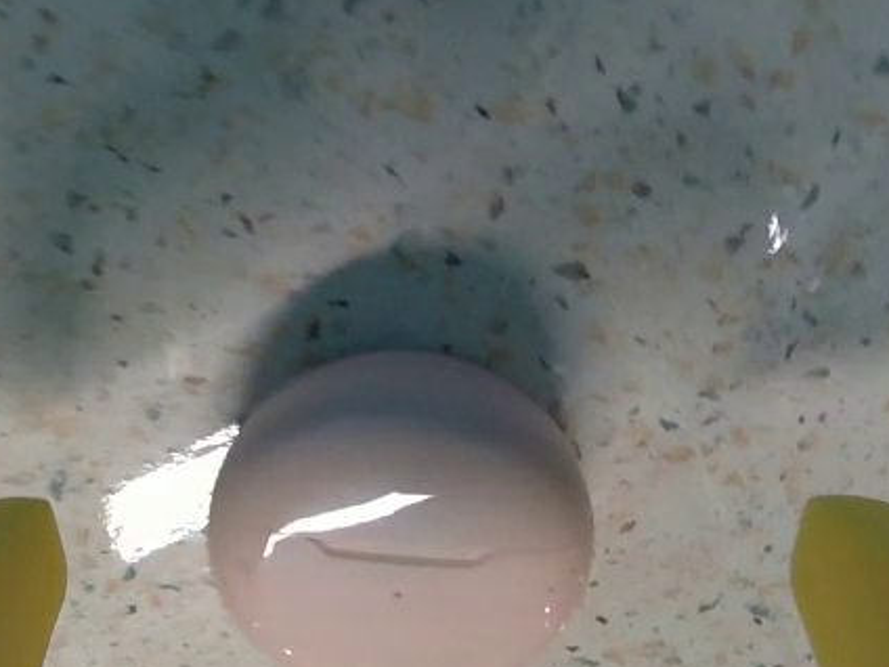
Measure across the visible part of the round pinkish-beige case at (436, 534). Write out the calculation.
Actual size ≈ 4.7 cm
Edge pixels: (214, 494), (589, 562)
Size in the image = √((589 − 214)² + (562 − 494)²) = 381 px
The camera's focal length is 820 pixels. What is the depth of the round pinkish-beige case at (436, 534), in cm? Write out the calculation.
Distance from the camera = focal length × actual size / size in the image = 820 × 4.7 / 381 = 10.1 cm
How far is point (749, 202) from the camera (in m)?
0.103
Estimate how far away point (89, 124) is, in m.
0.099
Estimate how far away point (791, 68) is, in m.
0.097
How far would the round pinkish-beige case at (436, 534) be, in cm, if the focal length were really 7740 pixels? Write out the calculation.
Distance from the camera = focal length × actual size / size in the image = 7740 × 4.7 / 381 = 95.5 cm
